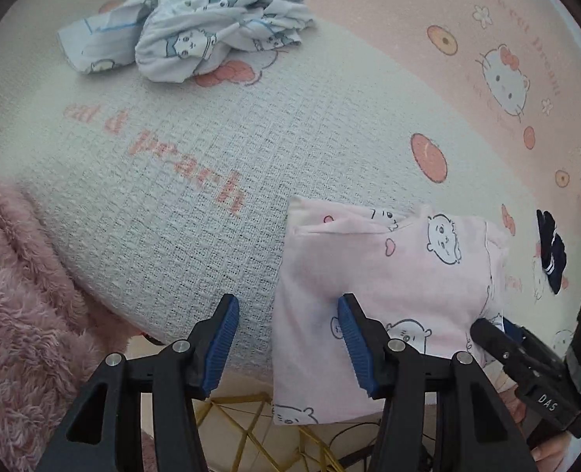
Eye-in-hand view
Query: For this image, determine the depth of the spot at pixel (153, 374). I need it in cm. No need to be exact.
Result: roughly 6 centimeters
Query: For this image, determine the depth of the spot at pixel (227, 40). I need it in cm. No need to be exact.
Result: roughly 14 centimeters
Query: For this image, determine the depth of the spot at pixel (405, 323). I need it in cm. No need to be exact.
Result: roughly 12 centimeters
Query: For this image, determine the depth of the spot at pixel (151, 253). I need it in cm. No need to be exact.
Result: roughly 12 centimeters
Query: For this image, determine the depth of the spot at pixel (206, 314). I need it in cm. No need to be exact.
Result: roughly 12 centimeters
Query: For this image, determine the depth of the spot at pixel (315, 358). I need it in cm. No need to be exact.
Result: roughly 12 centimeters
